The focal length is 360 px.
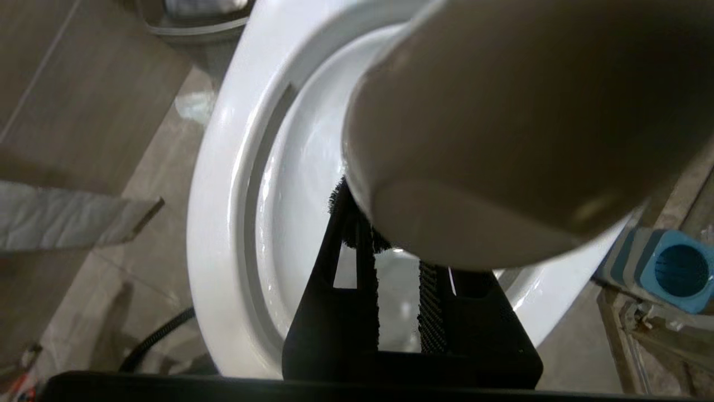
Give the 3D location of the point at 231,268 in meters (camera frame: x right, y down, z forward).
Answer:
(-0.112, 0.059, 0.318)

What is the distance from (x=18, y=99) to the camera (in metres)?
0.484

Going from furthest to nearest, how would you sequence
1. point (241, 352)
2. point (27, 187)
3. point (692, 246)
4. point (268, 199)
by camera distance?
point (692, 246), point (27, 187), point (268, 199), point (241, 352)

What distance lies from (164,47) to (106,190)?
1.005 feet

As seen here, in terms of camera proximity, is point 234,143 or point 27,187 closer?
point 234,143

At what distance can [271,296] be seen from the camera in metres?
0.368

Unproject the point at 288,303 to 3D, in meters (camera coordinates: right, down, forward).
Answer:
(-0.075, 0.109, 0.385)

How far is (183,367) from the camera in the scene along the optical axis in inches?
29.07

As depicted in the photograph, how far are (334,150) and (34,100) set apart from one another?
440 mm

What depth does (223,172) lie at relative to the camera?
0.318 m

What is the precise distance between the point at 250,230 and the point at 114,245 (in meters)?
0.578

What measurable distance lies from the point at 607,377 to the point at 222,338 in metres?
0.762

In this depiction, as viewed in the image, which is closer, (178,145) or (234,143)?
(234,143)

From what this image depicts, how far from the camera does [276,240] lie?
1.284 ft

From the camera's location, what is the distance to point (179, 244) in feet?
2.485

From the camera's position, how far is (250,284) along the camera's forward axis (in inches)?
13.45

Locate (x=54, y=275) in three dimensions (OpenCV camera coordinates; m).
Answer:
(-0.602, 0.147, 0.706)

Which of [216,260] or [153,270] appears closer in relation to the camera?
[216,260]

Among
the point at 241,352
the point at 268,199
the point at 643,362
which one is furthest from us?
the point at 643,362

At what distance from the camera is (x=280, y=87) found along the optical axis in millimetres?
333

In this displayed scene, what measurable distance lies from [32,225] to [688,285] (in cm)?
95.5

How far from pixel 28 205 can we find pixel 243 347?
37.6 centimetres

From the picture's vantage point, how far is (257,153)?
13.65 inches
